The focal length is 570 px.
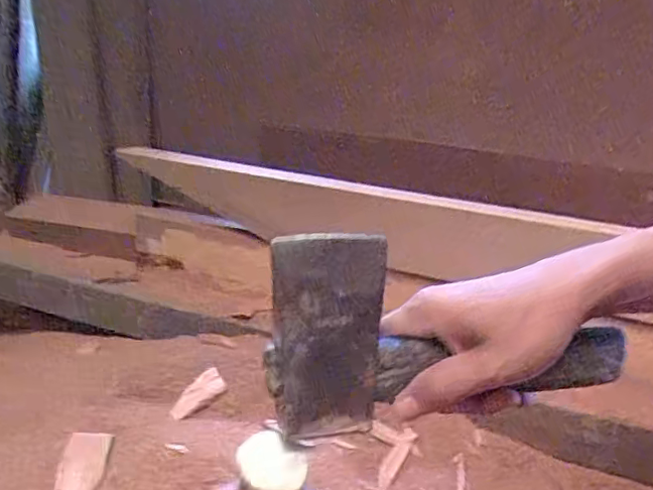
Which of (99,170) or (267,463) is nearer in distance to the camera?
(267,463)

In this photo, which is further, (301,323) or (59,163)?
(59,163)

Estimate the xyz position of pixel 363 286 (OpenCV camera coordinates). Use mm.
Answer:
(20, 23, 315)

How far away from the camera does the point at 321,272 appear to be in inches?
12.07

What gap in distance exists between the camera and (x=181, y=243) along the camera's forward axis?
3.372 ft

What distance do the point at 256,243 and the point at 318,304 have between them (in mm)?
658

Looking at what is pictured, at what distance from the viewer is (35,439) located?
748 mm

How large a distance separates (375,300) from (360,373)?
0.144 feet

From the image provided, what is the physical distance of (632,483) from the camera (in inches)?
28.76

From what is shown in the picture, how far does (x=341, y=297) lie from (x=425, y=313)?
57mm

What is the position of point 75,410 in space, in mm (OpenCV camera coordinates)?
(-345, 228, 782)

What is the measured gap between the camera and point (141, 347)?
972mm

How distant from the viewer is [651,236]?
1.148 ft

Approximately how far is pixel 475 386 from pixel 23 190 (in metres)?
1.356

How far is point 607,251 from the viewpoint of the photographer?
13.50 inches

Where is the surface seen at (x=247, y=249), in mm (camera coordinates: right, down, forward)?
(-134, 8, 962)

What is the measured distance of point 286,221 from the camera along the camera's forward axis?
3.152ft

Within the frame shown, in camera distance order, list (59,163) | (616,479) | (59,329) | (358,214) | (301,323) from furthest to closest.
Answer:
(59,163)
(59,329)
(358,214)
(616,479)
(301,323)

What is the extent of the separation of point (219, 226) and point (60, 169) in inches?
21.60

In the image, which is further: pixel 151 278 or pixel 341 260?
pixel 151 278

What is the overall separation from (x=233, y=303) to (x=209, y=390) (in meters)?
0.187

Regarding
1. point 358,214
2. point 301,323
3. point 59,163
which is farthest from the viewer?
point 59,163

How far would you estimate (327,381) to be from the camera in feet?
1.053
